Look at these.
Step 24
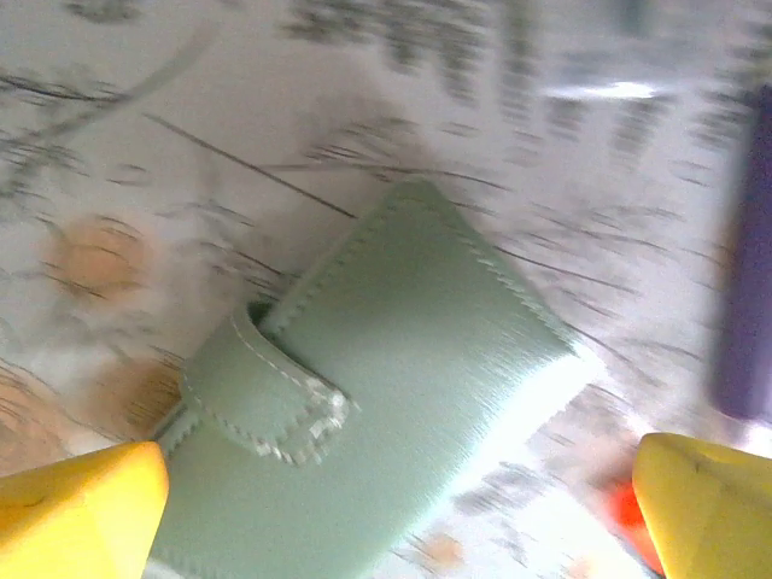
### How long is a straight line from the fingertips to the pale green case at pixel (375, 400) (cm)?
1.8 cm

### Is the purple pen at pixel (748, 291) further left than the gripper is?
no

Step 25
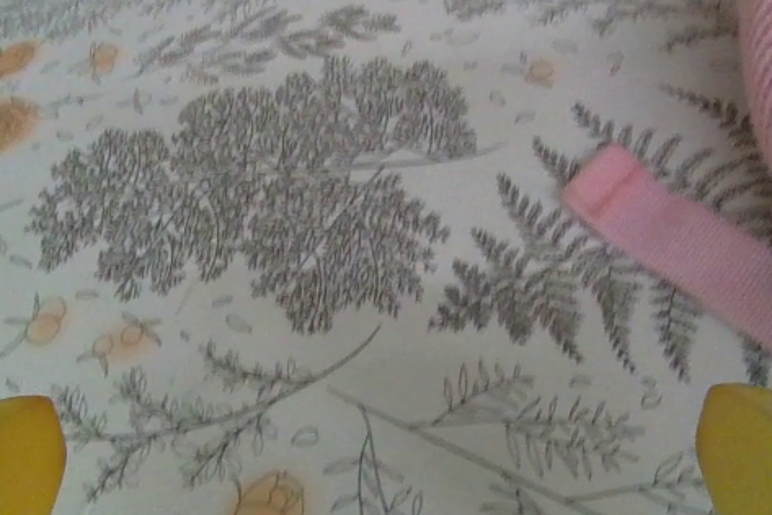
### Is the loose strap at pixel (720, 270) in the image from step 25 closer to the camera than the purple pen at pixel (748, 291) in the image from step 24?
no

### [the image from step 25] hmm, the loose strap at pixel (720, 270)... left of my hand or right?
right

